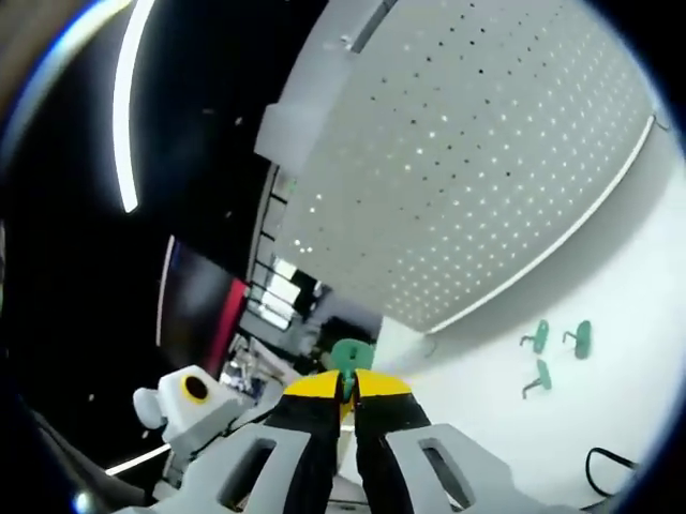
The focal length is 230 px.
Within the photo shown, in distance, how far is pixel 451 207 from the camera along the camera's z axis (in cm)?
26.4

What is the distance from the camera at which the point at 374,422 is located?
0.061 m

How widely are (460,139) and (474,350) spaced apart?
0.317 metres

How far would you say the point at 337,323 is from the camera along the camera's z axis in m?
2.697

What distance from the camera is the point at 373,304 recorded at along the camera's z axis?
0.439 metres

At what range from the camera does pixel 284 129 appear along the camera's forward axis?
2439 millimetres

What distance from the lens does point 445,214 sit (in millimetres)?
274

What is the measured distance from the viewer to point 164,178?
1.626 meters

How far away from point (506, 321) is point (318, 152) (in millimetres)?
368

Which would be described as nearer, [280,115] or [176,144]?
[176,144]

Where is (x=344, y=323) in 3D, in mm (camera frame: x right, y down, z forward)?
(-32, 720, 2712)

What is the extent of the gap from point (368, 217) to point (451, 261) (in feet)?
0.472

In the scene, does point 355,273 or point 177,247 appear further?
point 177,247

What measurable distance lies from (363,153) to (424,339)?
0.400 meters

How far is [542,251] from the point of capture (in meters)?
0.252

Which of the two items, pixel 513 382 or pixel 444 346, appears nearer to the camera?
pixel 513 382

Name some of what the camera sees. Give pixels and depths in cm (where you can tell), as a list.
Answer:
- perforated mounting plate (472, 150): 20.7 cm
- green hook (349, 358): 12.2 cm
- white worktop (600, 353)

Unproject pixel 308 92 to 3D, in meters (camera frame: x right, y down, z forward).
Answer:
(-0.473, -2.092, 2.138)
